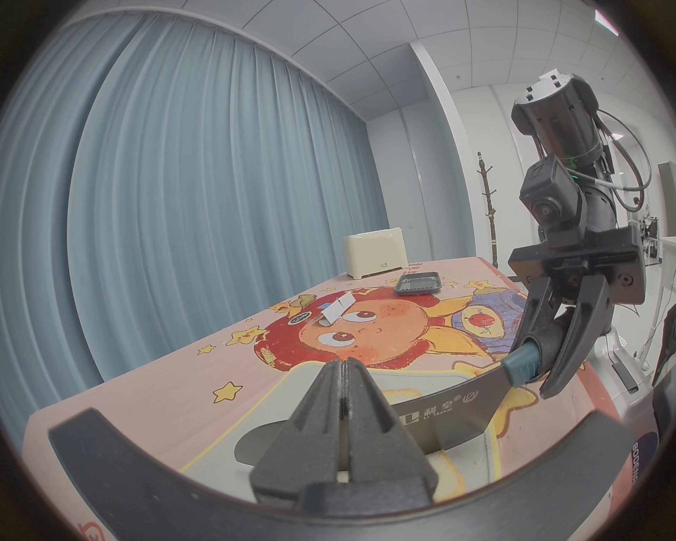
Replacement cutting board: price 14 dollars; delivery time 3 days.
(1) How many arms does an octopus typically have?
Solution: Eight arms
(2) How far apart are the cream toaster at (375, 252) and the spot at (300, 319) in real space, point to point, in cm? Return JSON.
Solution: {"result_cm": 39}
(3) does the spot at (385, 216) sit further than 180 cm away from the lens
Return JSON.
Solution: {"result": true}
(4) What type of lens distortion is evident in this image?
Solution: Fisheye distortion
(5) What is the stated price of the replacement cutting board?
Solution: 14 dollars
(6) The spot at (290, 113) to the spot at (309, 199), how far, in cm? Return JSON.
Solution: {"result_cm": 79}
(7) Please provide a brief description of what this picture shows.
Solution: A wide-angle view shows a robot gripper in the foreground and a second robotic arm holding a large knife above a table with a cartoon-patterned cover, on which a cream toaster and a black tray rest, beside a blue curtain.
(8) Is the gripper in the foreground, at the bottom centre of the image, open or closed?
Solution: The foreground gripper is closed.
